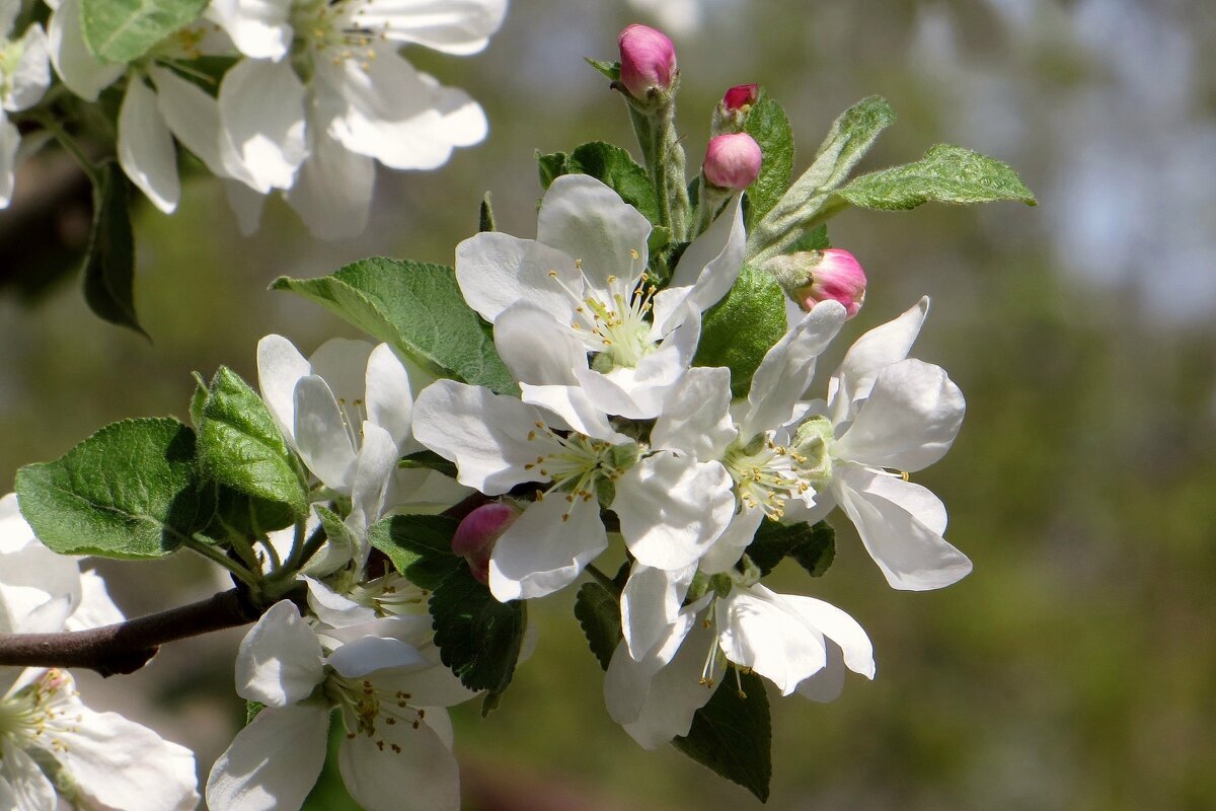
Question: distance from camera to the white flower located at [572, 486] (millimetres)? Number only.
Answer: 237

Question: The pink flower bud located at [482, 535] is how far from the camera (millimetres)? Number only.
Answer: 225

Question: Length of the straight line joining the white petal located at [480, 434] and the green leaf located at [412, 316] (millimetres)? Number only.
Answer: 28

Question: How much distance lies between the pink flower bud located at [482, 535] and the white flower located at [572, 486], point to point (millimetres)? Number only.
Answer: 17

